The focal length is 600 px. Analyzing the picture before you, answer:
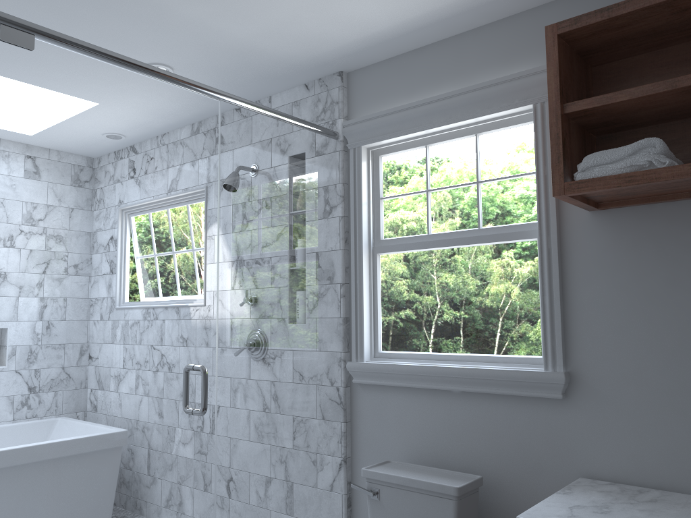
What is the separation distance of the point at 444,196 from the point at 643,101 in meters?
14.0

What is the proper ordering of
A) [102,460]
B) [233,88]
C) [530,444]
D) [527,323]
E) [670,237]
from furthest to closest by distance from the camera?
[527,323] → [102,460] → [233,88] → [530,444] → [670,237]

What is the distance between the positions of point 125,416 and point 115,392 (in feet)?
0.93

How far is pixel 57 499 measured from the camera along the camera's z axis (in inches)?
171

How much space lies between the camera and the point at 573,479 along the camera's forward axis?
2141mm

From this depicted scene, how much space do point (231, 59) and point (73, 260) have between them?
4045mm

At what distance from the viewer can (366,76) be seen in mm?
2894

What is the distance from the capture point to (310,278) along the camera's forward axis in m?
5.96

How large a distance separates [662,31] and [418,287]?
13.3 metres

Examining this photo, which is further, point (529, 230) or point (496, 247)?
point (496, 247)

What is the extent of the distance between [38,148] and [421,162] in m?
11.2

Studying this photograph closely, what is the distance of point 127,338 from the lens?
5584 mm

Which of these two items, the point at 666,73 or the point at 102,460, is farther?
the point at 102,460

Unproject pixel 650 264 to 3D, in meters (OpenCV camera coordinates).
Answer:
(1.03, 0.02, 2.03)

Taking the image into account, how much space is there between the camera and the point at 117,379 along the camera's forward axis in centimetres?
544

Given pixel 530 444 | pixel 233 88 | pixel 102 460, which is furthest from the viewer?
pixel 102 460

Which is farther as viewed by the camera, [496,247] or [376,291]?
[496,247]

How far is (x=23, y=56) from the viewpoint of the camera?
554cm

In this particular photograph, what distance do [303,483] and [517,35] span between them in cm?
390

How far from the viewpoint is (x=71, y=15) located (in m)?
2.39

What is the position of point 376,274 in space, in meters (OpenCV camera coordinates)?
(0.15, 0.07, 2.82)

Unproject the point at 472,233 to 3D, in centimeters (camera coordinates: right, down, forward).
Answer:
(54, -11, 255)

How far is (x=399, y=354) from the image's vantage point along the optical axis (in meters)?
2.71
